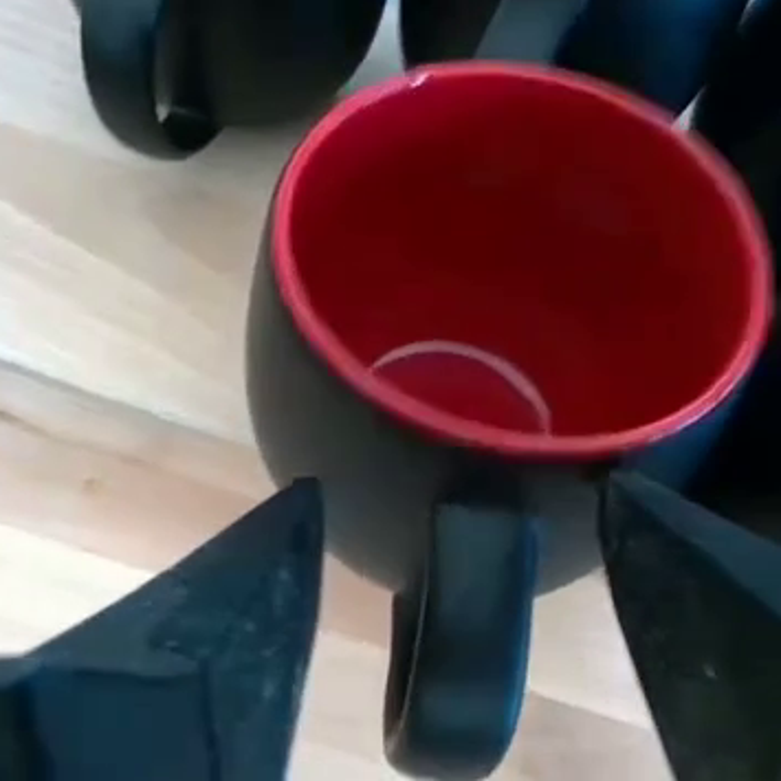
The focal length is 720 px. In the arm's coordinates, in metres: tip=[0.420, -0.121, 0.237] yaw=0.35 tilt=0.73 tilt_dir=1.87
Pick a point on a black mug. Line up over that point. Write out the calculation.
Black mug: at (234, 56)
Spot straight below the gripper: (419, 579)
Gap right in the image ≈ -0.056 m
Gap up in the image ≈ 0.141 m
Image right, in the arm's axes = (cos(yaw), sin(yaw)) = (cos(0.35), sin(0.35)) = (0.939, 0.343)
Image up, in the arm's axes = (-sin(yaw), cos(yaw)) = (-0.343, 0.939)
Move = gap right * image right + gap up * image up = -0.056 * (0.939, 0.343) + 0.141 * (-0.343, 0.939) = (-0.101, 0.113) m
New position = tip + move = (0.420, -0.121) + (-0.101, 0.113) = (0.319, -0.008) m
Distance to move = sqrt((-0.101)^2 + 0.113^2) = 0.152 m
Already lined up (within 0.02 m)? 0.152 >= 0.02, so no
